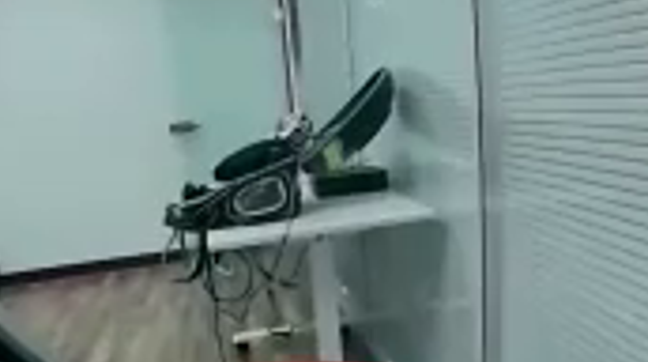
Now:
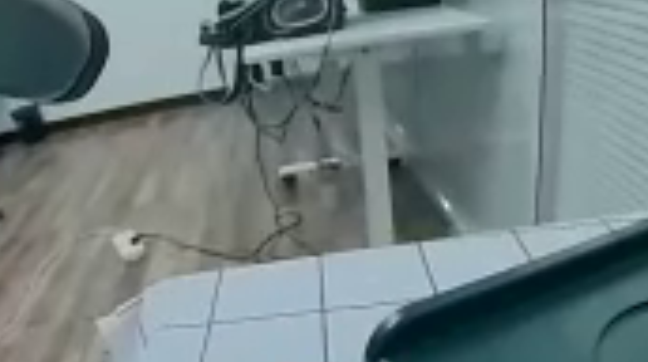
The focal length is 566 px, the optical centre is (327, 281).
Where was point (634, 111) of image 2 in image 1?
[568, 298]
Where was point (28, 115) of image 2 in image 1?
out of view
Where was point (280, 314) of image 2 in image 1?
out of view
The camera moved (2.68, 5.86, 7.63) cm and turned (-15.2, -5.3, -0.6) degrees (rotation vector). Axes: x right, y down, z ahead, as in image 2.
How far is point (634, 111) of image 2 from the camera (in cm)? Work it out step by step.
Same point in image 1: (568, 298)
Lens distortion: too large to triangulate
Depth ≈ 83.3 cm
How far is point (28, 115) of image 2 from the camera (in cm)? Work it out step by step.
Same point in image 1: out of view, so can't triangulate
Depth ≈ 401.5 cm
